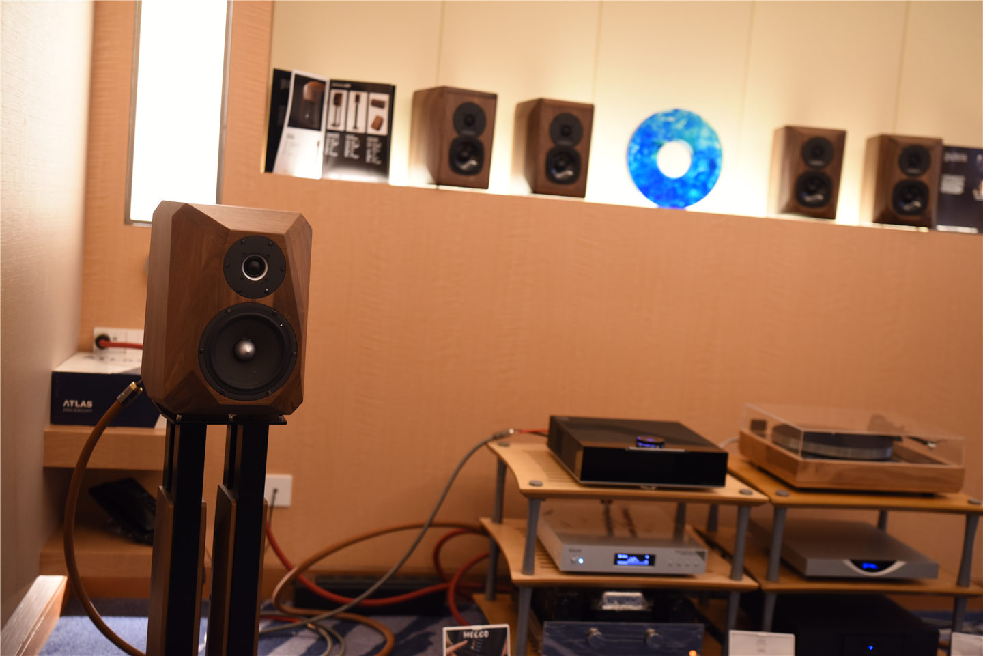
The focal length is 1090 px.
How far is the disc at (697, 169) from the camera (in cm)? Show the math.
Endpoints: (675, 109), (675, 208)
Actual span ≈ 29.5 cm
Apparent span = 208 − 109 = 99 px
Distance from the camera = focal length × actual span / apparent span = 1090 × 29.5 / 99 = 324.8 cm
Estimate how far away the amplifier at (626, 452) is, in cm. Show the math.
Endpoints: (547, 446), (728, 455)
Actual span ≈ 44.8 cm
Apparent span = √((728 − 547)² + (455 − 446)²) = 181 px
Distance from the camera = focal length × actual span / apparent span = 1090 × 44.8 / 181 = 269.8 cm
